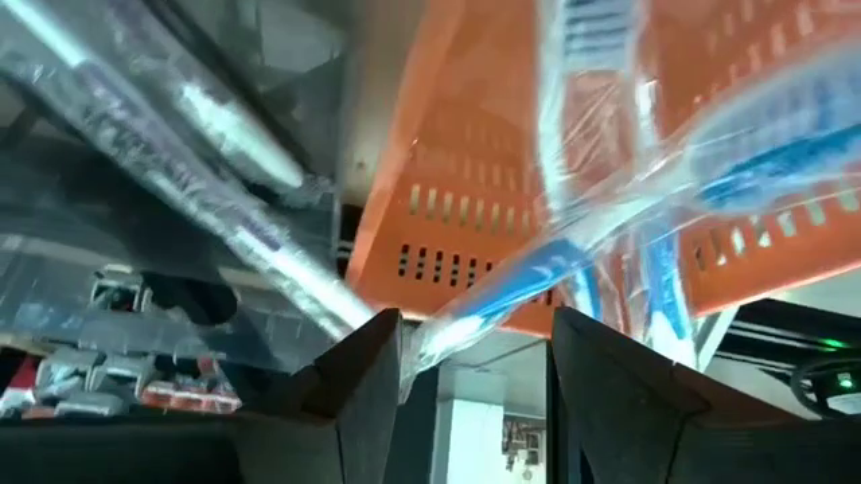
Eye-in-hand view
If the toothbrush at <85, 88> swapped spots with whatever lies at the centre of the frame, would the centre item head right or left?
left
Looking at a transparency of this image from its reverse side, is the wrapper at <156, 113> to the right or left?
right
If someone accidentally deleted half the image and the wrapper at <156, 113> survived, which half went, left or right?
right
